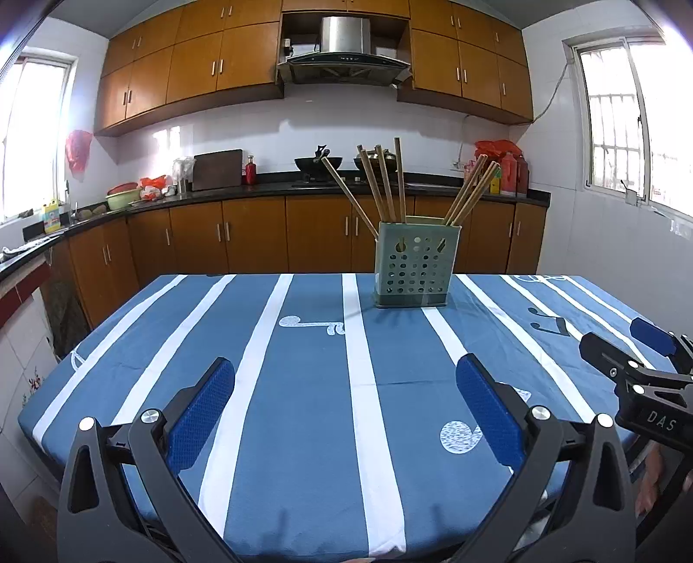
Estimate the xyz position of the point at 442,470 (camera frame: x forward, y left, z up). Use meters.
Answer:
(0.172, -0.081, -0.158)

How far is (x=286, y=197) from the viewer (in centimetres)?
142.3

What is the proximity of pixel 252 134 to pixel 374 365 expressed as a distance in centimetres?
201.9

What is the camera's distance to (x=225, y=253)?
150.0cm

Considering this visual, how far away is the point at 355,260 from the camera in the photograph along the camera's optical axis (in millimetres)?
1617

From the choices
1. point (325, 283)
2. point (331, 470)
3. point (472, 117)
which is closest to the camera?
point (331, 470)

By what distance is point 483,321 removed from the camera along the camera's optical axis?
15.69 inches

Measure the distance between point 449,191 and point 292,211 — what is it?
3.166ft

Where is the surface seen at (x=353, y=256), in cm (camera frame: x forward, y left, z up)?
(160.7, -4.7, 15.0)

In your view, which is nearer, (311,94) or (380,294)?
(380,294)

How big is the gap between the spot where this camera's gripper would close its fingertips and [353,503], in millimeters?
133

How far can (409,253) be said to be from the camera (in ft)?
1.33

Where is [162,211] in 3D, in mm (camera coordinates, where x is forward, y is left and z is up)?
(1339, 1136, 434)

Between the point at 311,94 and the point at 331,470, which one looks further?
the point at 311,94

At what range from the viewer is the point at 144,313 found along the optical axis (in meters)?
0.38

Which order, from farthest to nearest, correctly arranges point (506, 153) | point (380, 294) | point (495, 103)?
point (506, 153) → point (495, 103) → point (380, 294)

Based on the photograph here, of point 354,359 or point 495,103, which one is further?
point 495,103

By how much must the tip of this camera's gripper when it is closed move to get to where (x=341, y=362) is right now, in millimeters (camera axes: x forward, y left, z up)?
(183, 5, -63)

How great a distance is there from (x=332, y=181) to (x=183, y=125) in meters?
1.39

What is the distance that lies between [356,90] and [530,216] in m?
1.64

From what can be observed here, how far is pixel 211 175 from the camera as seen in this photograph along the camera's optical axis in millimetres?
1749

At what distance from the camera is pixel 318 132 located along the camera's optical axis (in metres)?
1.79

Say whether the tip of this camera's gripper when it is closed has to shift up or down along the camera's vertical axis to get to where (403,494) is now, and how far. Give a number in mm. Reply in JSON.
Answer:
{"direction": "down", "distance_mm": 130}

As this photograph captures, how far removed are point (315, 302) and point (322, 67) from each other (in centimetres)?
167.5

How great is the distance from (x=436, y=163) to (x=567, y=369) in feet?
6.80

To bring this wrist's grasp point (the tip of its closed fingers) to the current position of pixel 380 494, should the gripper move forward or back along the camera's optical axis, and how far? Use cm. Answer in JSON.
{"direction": "forward", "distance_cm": 2.5}

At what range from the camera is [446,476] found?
0.17 meters
